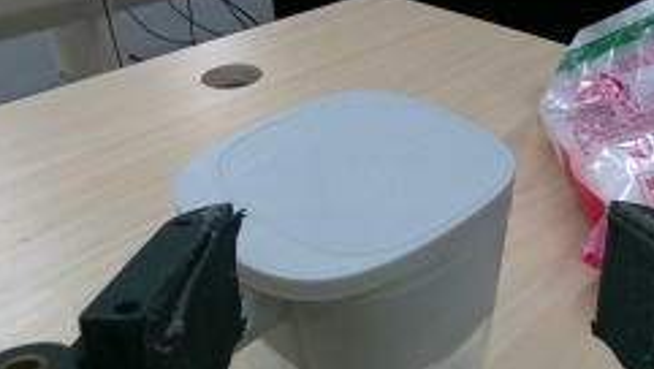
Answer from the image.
Which is closer: the surface at (495, 362), the surface at (386, 316)? Answer in a sentence. Out of the surface at (495, 362) and the surface at (386, 316), closest to the camera is the surface at (386, 316).
How far from the camera would you say the surface at (497, 326) is (m)? Answer in a sentence. In camera coordinates, the surface at (497, 326) has a depth of 0.257 m.
How far does the surface at (497, 326) sit from the surface at (343, 359) (m)? Answer in a sentence. The distance of the surface at (343, 359) from the surface at (497, 326) is about 0.132 m.
Along the viewing direction, how far away is the surface at (234, 6) (m)? Answer in a sentence. The surface at (234, 6) has a depth from the camera of 1.797 m.
Depth of the surface at (310, 188) from the viewer (m)? Answer in a sentence. Seen from the camera, the surface at (310, 188) lies at a depth of 0.154 m.
Let me know the depth of the surface at (289, 318). [m] Answer in a sentence. The surface at (289, 318) is at a depth of 0.149 m.
distance camera the surface at (343, 359)
[m] Answer in a sentence. The distance between the camera and the surface at (343, 359) comes out to 0.149 m.
